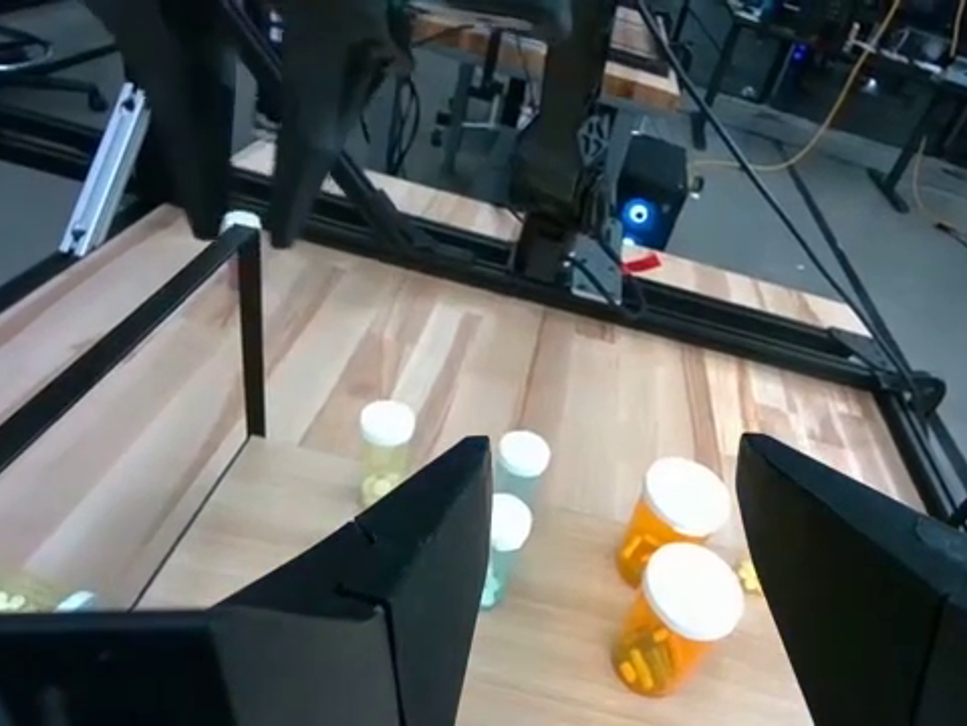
The camera is separated from the white cap at pixel (689, 581) by 29 cm.
The camera is separated from the pale yellowish bottle at pixel (385, 414) by 33 cm.
Pointing the fingers straight at the white cap at pixel (689, 581) calls for a shift of 4 cm to the right and 14 cm down.
Seen from the wrist camera, the pale yellowish bottle at pixel (385, 414) is offset from the fingertips by 10 cm to the left.
